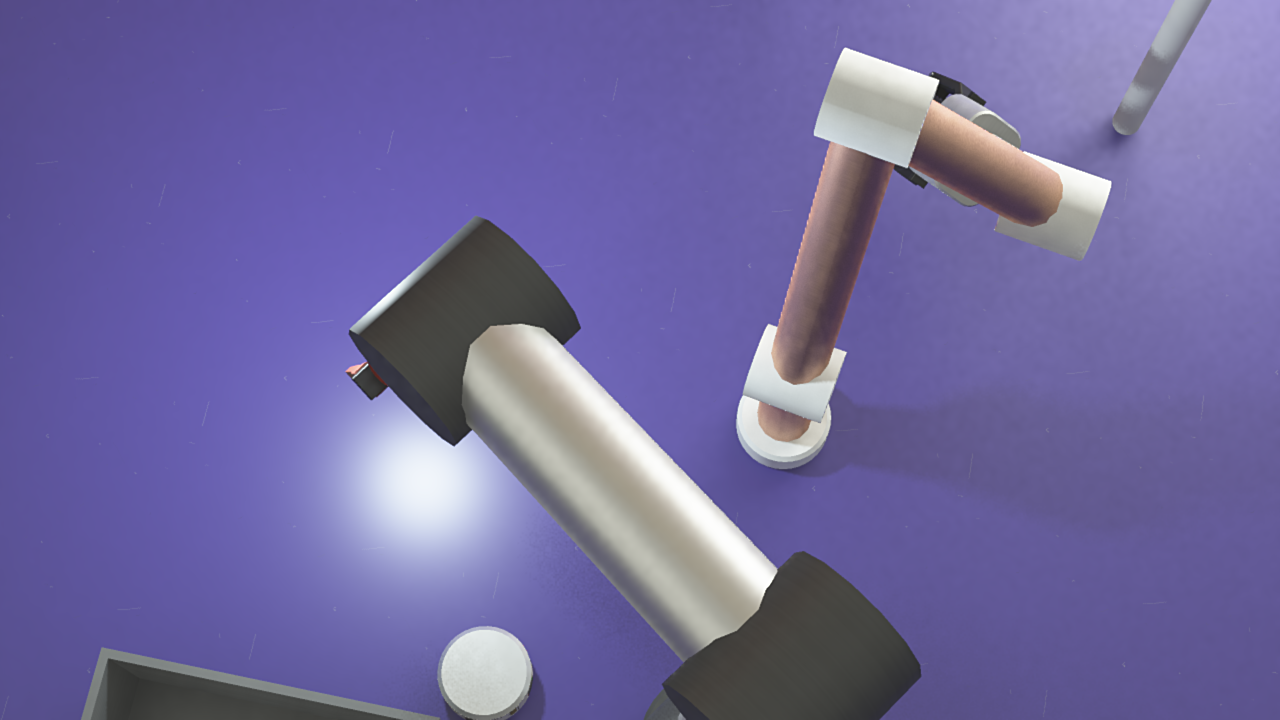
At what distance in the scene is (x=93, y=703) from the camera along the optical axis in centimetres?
176.2

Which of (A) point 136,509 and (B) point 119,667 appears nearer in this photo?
(B) point 119,667

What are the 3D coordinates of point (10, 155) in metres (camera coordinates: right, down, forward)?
(-0.626, -0.203, 2.043)

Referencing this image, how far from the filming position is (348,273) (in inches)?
78.94

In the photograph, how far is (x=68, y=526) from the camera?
1.93 m

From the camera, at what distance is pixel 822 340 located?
170.9cm

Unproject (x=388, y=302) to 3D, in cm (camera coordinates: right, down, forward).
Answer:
(-17.1, -3.9, 140.1)

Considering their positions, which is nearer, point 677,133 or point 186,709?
point 186,709

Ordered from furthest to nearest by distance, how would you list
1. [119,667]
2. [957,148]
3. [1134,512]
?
[1134,512] > [119,667] > [957,148]

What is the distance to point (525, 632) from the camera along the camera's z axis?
1900 mm

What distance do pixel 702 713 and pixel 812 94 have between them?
97.0 centimetres

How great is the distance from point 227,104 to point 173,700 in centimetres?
59.5

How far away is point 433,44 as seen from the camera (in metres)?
2.08

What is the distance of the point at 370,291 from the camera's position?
2000 millimetres

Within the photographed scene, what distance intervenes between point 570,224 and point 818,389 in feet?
1.23

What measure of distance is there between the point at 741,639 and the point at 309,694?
633mm

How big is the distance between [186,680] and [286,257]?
43.3cm

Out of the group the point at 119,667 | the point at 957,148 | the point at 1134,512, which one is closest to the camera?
the point at 957,148

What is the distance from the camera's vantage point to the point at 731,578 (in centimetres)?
127.3

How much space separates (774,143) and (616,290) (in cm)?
22.0

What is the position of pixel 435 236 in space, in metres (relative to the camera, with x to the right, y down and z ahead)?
(-0.201, -0.121, 2.016)

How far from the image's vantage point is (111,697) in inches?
71.16
